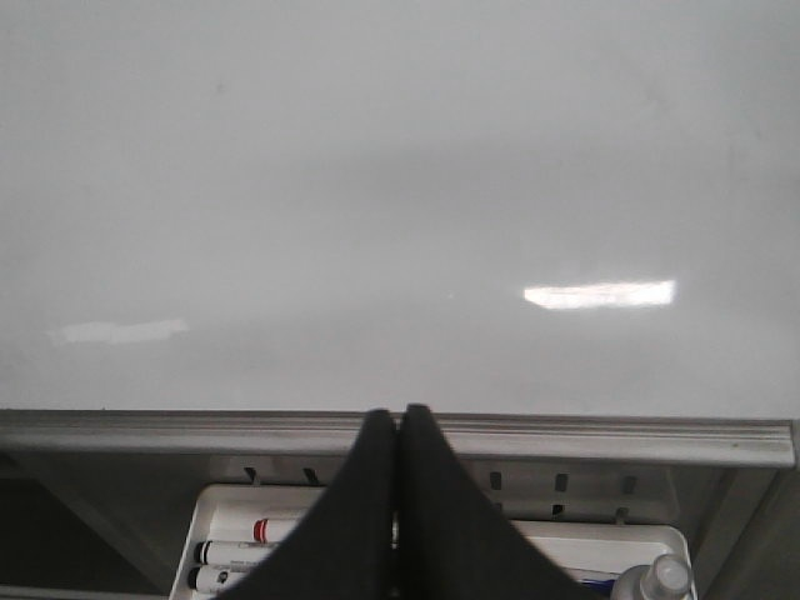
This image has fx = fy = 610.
Query: How much higher or lower than the tool line is the marker at pixel [209, 553], as seen by the wrist camera, in inches?
Result: Down 8.9 inches
Query: Should the TCP slide left or right to align with the marker at pixel [209, 553]?
Result: Left
Query: Approach-axis distance from fingertips to the marker at pixel [209, 553], please. [inches]
Result: 8.3 inches
